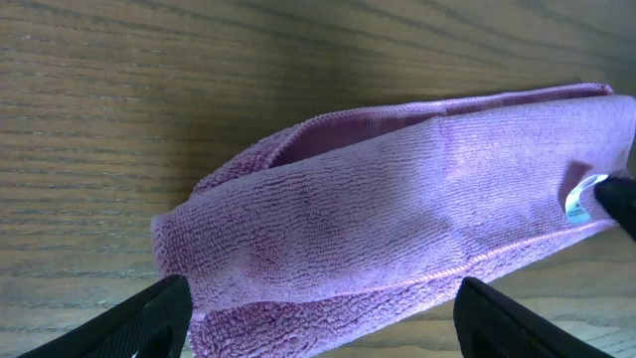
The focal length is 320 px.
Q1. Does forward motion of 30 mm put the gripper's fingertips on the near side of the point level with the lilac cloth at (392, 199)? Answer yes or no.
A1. Yes.

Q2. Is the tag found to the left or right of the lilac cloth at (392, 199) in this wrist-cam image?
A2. Right.

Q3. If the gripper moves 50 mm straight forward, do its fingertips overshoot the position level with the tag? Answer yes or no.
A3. No.

